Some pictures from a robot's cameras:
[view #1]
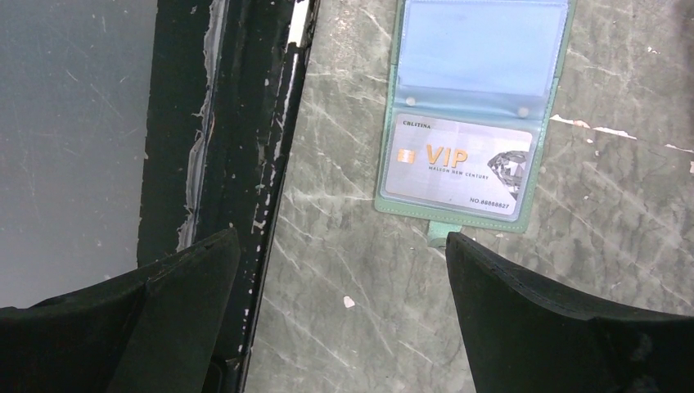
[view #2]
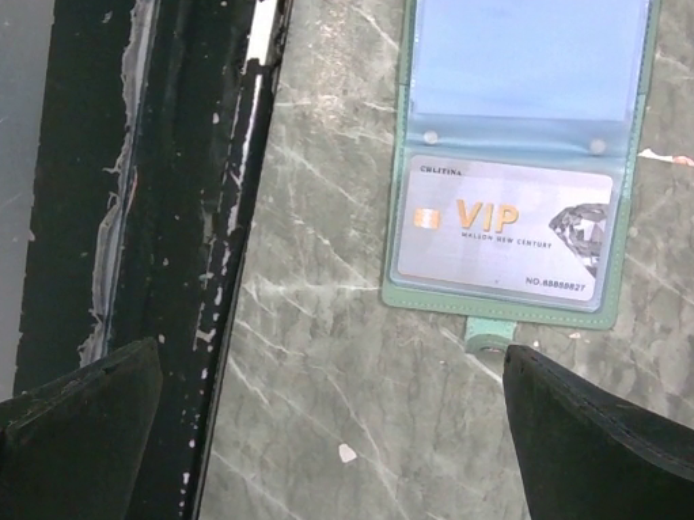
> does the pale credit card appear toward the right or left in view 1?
right
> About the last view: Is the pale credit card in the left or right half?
right
